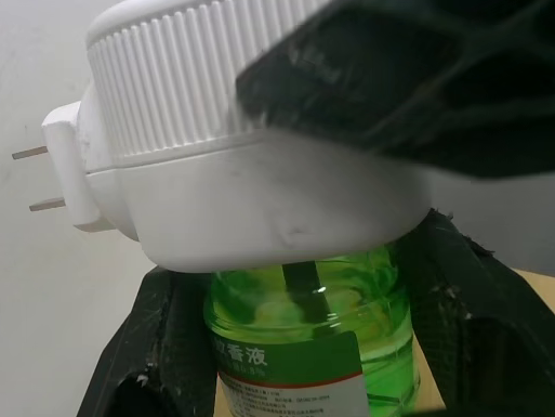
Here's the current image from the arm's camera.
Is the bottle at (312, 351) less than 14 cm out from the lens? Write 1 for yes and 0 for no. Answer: 1
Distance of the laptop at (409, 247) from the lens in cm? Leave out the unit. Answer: no laptop visible
